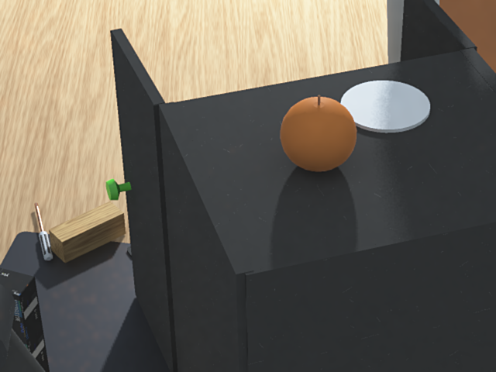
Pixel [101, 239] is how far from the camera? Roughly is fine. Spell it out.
one hundred eighty-two centimetres
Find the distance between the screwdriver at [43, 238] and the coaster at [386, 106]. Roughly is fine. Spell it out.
sixty-seven centimetres
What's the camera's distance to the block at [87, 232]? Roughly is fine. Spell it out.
one hundred eighty centimetres
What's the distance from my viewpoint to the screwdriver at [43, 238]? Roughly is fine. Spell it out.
one hundred eighty-two centimetres
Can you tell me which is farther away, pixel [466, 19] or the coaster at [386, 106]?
pixel [466, 19]
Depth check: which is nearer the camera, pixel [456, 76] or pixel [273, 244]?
pixel [273, 244]
